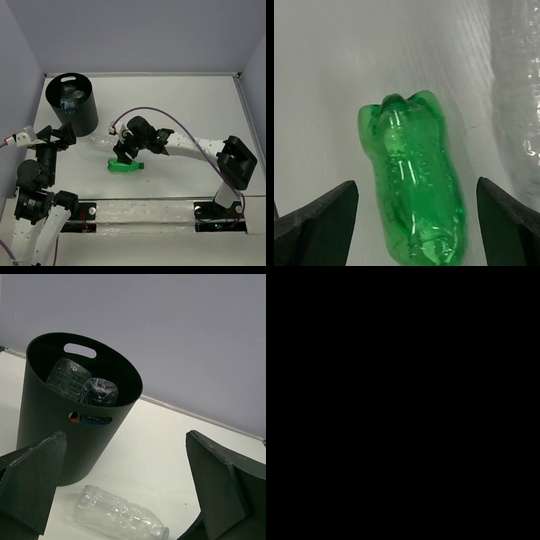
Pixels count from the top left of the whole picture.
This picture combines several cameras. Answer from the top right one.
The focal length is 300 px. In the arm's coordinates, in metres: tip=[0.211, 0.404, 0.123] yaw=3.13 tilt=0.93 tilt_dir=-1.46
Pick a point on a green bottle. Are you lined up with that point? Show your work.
Green bottle: at (417, 197)
Going straight down, the gripper lands at: (431, 178)
Error right in the image: about -0.008 m
Error up in the image: about -0.011 m
Image right, in the arm's axes = (cos(yaw), sin(yaw)) = (cos(3.13), sin(3.13)) = (-1.000, 0.012)
Image up, in the arm's axes = (-sin(yaw), cos(yaw)) = (-0.012, -1.000)
Move = error right * image right + error up * image up = -0.008 * (-1.000, 0.012) + (-0.011) * (-0.012, -1.000) = (0.008, 0.011) m
New position = tip + move = (0.211, 0.404) + (0.008, 0.011) = (0.219, 0.415) m
Distance to move = sqrt(0.008^2 + 0.011^2) = 0.014 m
Lined up (within 0.02 m)? 0.014 < 0.02, so yes
